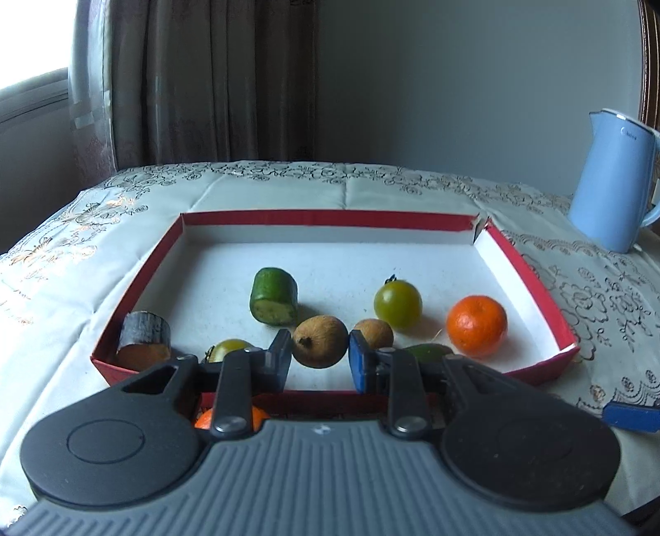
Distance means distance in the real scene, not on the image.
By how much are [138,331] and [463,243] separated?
31.3 cm

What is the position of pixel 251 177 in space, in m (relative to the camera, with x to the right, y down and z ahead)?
(-0.115, -0.137, 0.474)

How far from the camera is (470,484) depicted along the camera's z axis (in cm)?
3.9

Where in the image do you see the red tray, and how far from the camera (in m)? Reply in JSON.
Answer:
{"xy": [135, 285], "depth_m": 0.197}

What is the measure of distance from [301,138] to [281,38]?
0.443 m

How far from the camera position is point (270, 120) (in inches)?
41.59

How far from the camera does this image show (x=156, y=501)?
1.36 inches

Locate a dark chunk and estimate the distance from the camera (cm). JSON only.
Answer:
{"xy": [144, 339], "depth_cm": 15.3}

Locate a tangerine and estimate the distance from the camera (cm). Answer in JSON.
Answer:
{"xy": [476, 325], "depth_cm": 17.8}

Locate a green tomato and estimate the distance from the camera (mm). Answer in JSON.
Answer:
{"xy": [398, 304], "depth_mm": 202}

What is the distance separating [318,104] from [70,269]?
1150mm

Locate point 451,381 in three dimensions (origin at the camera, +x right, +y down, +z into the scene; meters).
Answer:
(0.037, 0.035, 0.079)

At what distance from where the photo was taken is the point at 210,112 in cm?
73.4

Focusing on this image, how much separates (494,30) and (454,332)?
111.0cm

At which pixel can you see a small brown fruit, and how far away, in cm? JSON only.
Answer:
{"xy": [320, 342], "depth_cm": 14.2}

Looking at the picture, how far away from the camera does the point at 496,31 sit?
0.703m

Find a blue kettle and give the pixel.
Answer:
(611, 182)

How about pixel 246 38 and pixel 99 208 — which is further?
pixel 246 38

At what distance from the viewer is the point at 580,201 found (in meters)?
0.394

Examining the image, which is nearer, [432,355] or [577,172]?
[432,355]

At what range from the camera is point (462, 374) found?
80mm

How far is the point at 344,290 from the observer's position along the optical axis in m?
0.249

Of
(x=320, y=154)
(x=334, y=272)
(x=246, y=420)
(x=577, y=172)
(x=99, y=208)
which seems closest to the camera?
(x=246, y=420)
